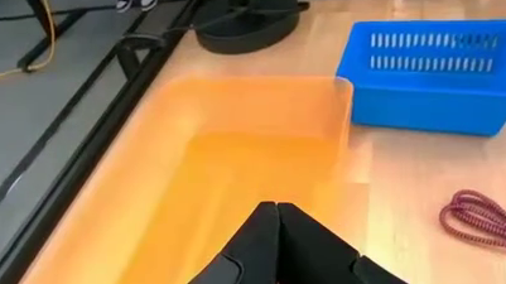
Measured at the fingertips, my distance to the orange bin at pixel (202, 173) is 30 cm.
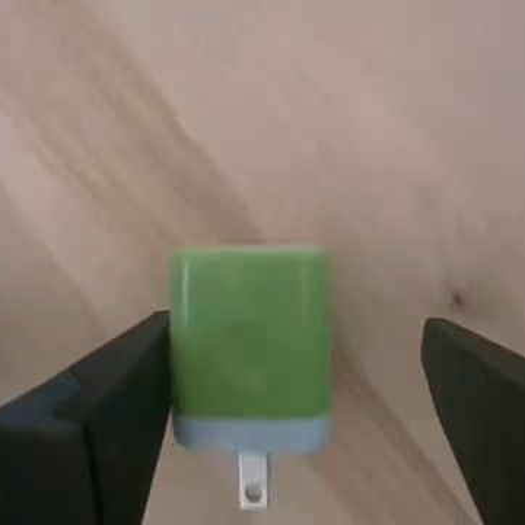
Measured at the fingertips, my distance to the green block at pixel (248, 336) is 3 cm.
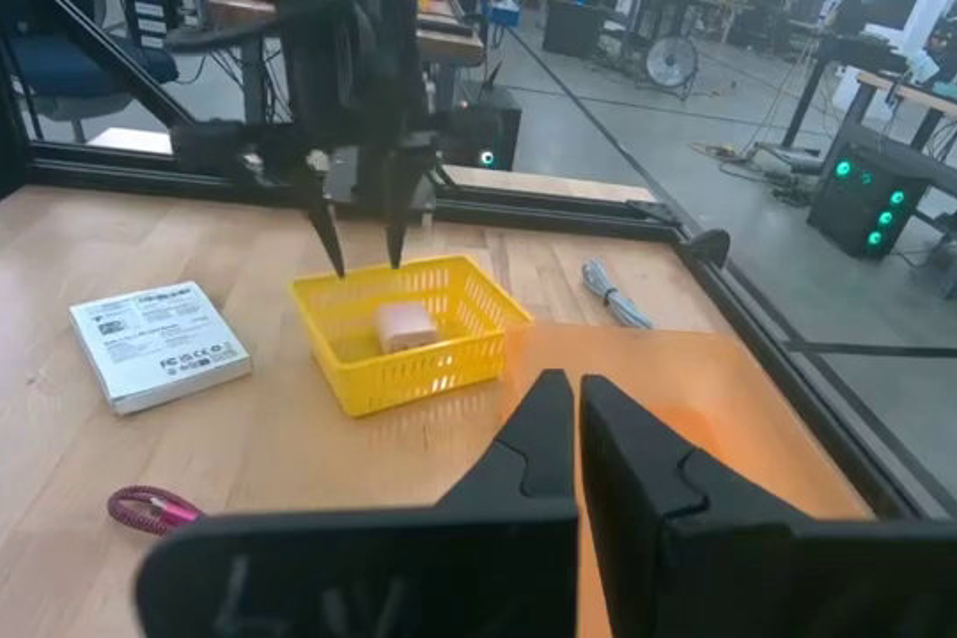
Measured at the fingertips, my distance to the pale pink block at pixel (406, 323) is 36 cm.
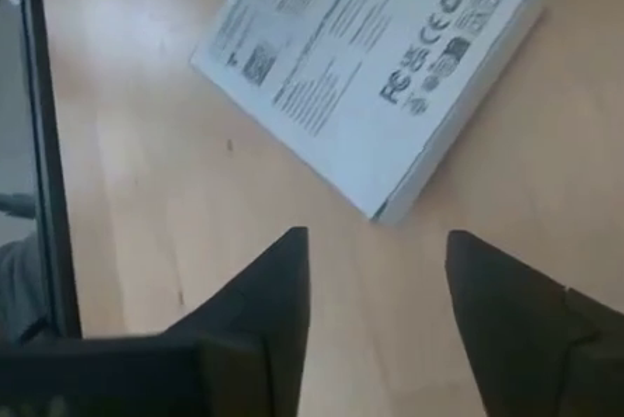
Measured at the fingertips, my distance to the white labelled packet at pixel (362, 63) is 7 cm.
